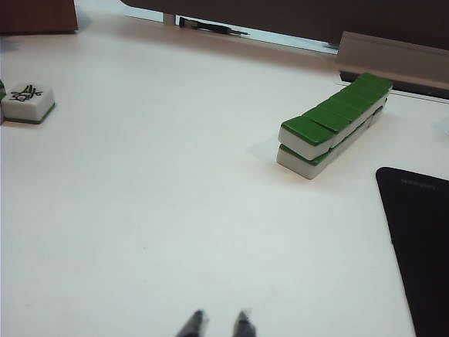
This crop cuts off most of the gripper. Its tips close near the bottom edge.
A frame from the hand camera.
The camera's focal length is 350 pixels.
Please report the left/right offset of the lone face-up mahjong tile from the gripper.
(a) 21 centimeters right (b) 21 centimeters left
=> b
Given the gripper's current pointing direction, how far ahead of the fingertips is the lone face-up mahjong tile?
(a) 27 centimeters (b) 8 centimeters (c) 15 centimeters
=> a
